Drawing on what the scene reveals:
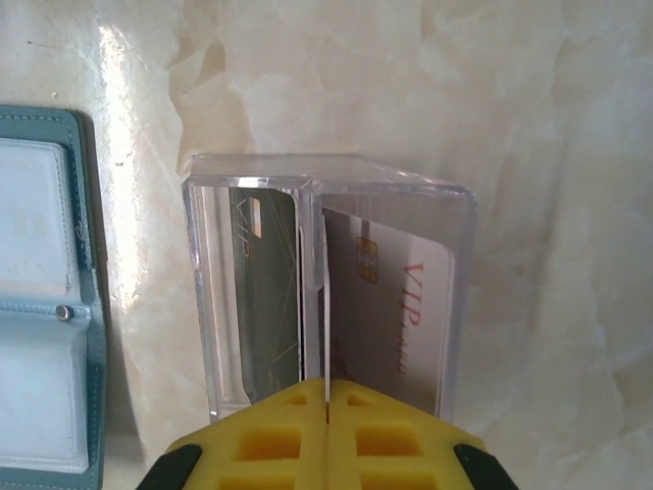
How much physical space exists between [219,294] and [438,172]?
0.09 meters

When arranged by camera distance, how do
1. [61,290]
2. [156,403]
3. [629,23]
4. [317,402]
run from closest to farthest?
[317,402]
[629,23]
[61,290]
[156,403]

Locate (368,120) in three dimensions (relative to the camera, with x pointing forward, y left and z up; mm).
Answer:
(135, -14, 43)

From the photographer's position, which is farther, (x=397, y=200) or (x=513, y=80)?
(x=513, y=80)

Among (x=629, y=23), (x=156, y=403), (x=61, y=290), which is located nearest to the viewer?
(x=629, y=23)

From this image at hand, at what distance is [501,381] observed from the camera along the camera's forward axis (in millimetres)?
162

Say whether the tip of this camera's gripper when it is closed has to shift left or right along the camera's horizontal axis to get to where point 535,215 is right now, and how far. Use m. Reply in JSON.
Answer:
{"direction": "right", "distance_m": 0.073}

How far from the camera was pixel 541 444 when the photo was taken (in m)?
0.17

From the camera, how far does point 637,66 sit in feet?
0.41

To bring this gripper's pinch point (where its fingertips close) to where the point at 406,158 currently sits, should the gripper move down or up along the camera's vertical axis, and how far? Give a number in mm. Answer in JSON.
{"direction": "up", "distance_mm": 67}

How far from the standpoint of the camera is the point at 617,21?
0.402 ft

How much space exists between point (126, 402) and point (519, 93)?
198mm

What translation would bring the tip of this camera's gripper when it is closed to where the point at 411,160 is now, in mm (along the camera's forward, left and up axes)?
(45, -29, 66)

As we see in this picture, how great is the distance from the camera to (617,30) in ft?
0.40

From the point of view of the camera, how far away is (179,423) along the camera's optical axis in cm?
17.8

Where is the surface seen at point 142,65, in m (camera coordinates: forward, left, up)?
(0.134, 0.062, 0.062)

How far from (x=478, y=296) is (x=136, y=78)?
145 mm

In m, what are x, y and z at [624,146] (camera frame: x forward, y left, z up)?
(0.133, -0.100, 0.034)

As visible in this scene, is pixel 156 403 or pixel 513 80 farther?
pixel 156 403

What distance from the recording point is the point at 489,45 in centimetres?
12.6

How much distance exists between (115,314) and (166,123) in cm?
8.1

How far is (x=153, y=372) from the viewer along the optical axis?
0.559 feet

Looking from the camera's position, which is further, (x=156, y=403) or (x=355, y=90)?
(x=156, y=403)

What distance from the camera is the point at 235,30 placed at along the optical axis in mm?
129

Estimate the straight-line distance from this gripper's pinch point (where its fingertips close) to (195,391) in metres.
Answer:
0.10

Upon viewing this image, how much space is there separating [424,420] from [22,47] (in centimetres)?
16.8

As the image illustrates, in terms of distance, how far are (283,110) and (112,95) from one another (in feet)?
0.20
